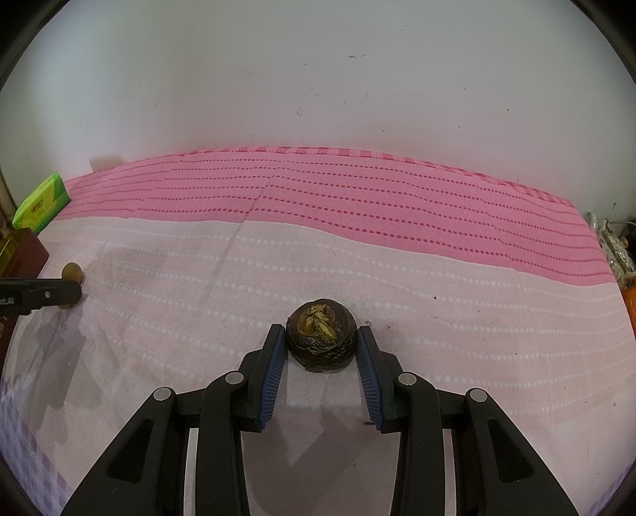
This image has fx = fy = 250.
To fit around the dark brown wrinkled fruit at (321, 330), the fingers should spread 3.3 cm.
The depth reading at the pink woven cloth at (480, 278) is 15.4 cm.
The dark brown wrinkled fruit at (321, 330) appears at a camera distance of 10.9 cm.
